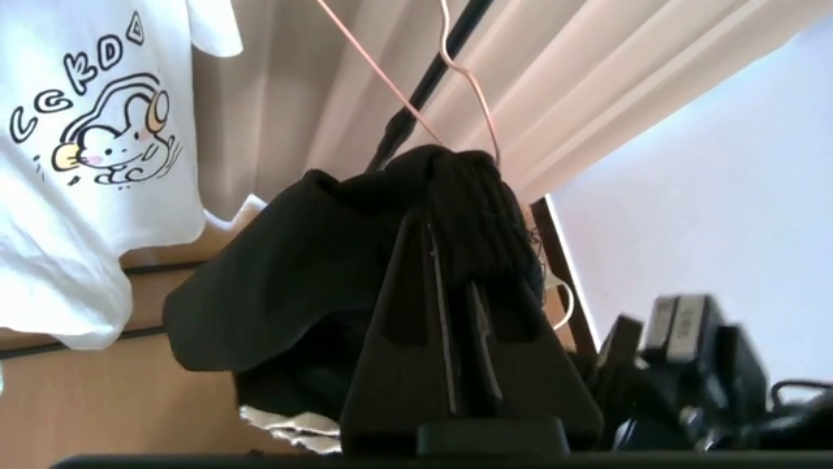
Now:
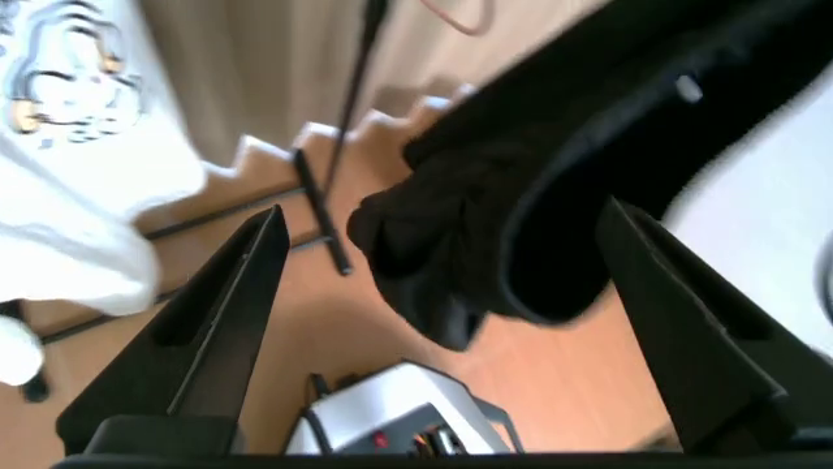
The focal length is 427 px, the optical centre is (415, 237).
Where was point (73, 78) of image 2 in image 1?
[120, 133]
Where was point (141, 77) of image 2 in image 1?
[174, 137]
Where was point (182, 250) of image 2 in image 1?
[157, 292]
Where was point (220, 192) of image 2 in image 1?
[211, 242]
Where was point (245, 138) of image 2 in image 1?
[250, 197]
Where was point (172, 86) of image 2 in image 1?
[198, 144]
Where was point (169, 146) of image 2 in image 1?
[181, 198]
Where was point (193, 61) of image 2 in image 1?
[224, 128]
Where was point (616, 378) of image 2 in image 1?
out of view
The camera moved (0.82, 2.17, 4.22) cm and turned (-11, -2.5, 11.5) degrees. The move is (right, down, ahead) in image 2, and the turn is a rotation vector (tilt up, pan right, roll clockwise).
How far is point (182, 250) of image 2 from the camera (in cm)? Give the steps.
Match in image 1: (157, 292)
Lens distortion: small
Corrected for the turn = (157, 292) rotated by (11, 2.5, -11.5) degrees = (193, 256)
Parallax in x = 193 − 182 = 11 px
Pixels from centre = 193 − 415 = -222 px
Depth = (focal length × move right − pixels from centre × move ahead) ÷ parallax = (427 × 0.82 − (-222) × 4.22) ÷ 11 = (350.14 − (-936.84)) ÷ 11 = 1286.98 ÷ 11 = 117.0 cm
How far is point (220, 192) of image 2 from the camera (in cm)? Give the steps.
Match in image 1: (211, 242)
Lens distortion: small
Corrected for the turn = (211, 242) rotated by (11, 2.5, -11.5) degrees = (229, 199)
Parallax in x = 229 − 220 = 9 px, too small to triangulate
Depth by eye ≈ 122.8 cm
